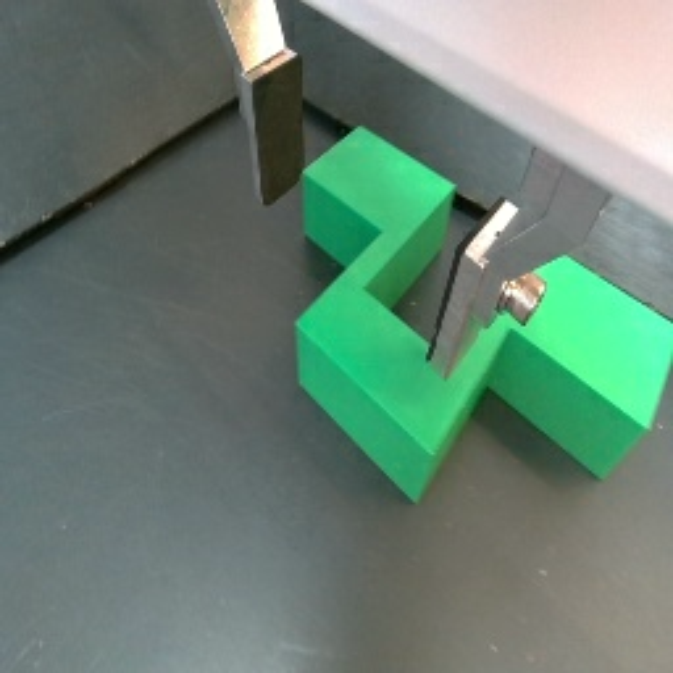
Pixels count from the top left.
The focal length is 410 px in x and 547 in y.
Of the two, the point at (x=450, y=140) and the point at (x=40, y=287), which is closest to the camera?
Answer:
The point at (x=40, y=287).
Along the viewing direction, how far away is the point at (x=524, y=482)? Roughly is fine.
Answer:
16 cm.
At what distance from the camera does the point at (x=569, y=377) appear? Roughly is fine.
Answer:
15 cm.
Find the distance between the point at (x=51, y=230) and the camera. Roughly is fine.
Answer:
22 cm.
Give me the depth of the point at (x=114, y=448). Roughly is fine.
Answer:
16 cm.
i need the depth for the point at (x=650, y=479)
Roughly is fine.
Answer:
16 cm.
